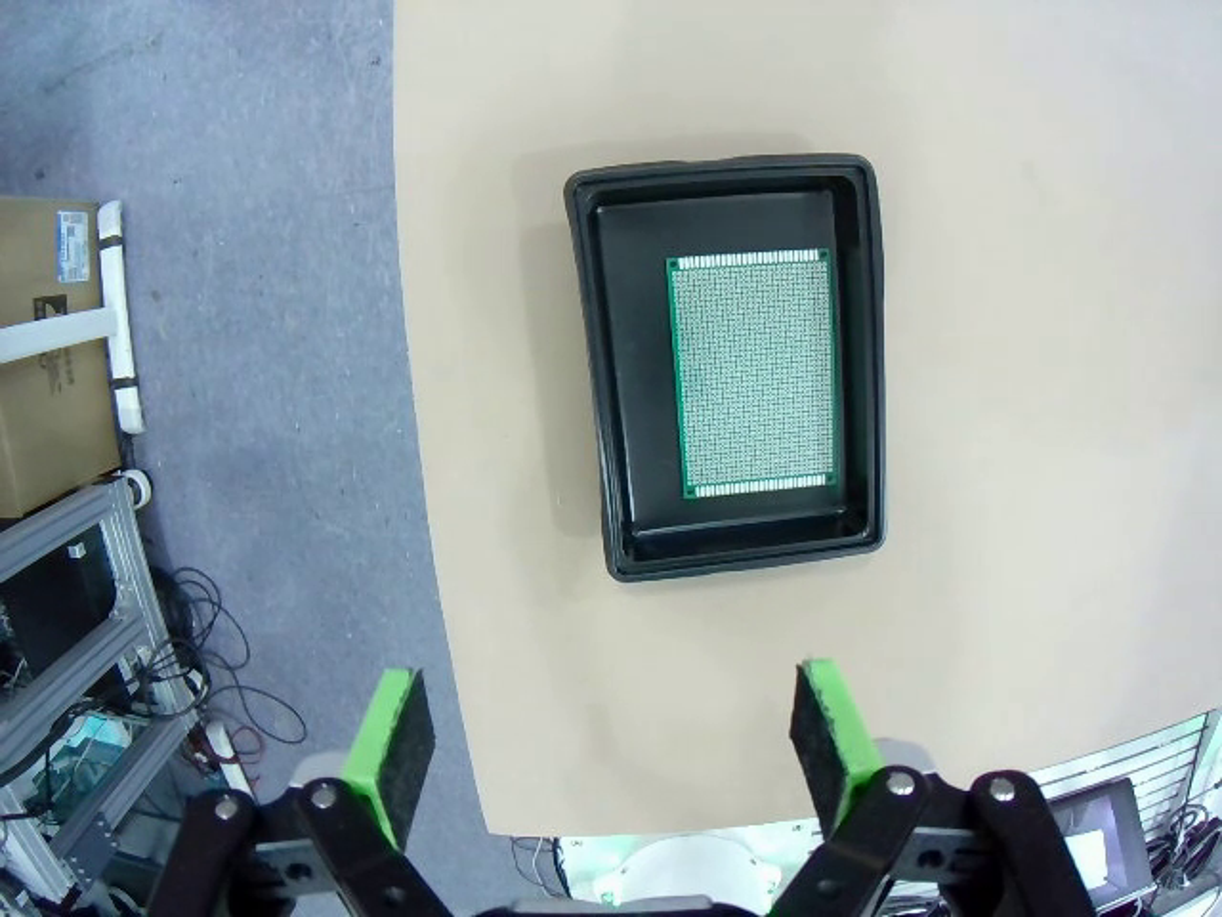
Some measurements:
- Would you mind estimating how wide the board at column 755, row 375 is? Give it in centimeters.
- 8.1 centimeters
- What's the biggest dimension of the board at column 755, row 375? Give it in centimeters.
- 11.8 centimeters
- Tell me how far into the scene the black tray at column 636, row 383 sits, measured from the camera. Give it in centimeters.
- 33.0 centimeters
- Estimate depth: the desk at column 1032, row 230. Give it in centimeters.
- 30.8 centimeters
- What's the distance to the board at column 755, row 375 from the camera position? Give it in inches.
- 13.0 inches
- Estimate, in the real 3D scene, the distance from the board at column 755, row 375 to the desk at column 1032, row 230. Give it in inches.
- 7.0 inches
